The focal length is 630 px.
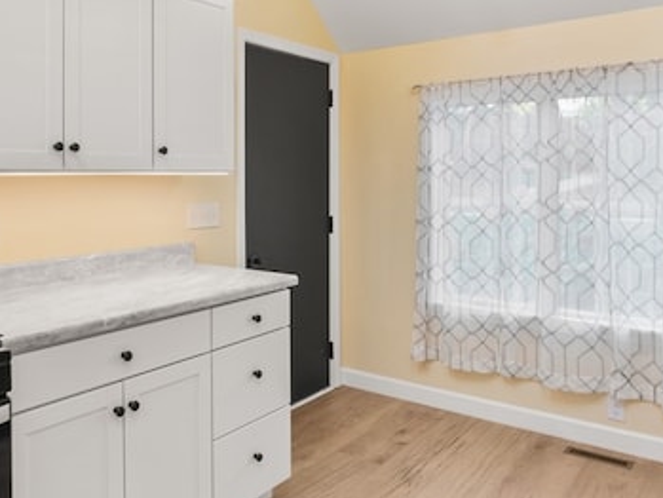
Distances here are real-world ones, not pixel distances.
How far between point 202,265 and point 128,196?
20.2 inches

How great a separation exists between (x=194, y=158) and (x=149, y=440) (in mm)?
1123

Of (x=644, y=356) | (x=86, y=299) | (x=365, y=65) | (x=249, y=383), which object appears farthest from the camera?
(x=365, y=65)

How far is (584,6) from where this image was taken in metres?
3.28

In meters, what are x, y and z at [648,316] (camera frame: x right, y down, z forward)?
(1.54, 0.31, 3.34)

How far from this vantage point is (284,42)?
3.56 meters

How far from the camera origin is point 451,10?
3538 millimetres

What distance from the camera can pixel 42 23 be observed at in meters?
1.93

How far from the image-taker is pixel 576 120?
11.1ft

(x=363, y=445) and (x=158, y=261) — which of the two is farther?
(x=363, y=445)

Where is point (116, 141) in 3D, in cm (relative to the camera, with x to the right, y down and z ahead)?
(-80, -40, 224)

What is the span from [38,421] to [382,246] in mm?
2725

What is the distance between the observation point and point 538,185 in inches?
138

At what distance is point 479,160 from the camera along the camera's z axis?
367cm

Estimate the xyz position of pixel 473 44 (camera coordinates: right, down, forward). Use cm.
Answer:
(82, -119, 366)

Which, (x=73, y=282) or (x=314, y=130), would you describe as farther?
(x=314, y=130)

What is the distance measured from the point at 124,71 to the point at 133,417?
4.03 ft

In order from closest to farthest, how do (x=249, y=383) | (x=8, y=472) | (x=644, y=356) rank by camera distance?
(x=8, y=472)
(x=249, y=383)
(x=644, y=356)

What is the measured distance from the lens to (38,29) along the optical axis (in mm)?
1920

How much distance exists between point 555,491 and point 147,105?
2456mm

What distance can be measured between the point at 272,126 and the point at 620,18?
187cm

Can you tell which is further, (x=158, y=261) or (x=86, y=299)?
(x=158, y=261)

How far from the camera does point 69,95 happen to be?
2043 mm
